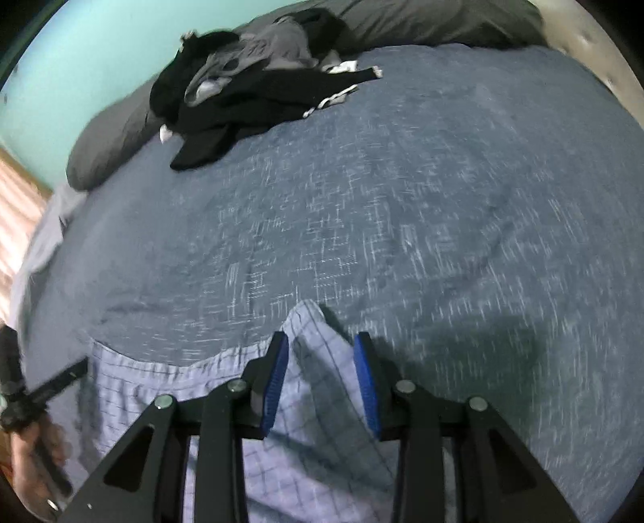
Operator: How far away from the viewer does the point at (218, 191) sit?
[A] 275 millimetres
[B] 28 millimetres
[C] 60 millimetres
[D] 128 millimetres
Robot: A
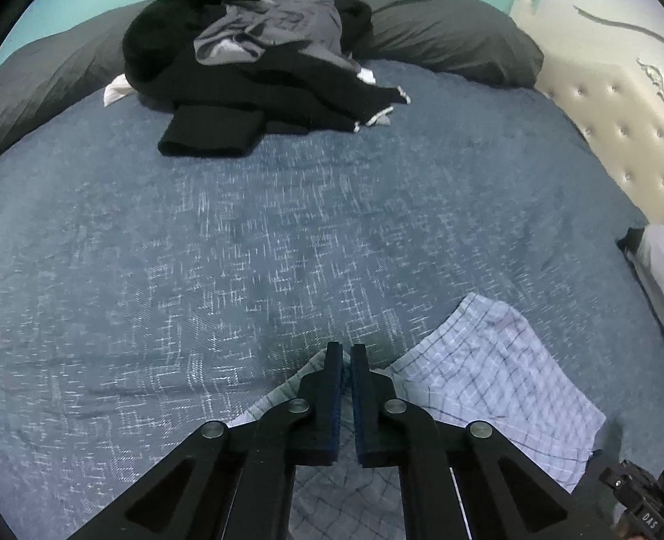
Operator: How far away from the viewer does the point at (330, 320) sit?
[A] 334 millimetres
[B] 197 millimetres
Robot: B
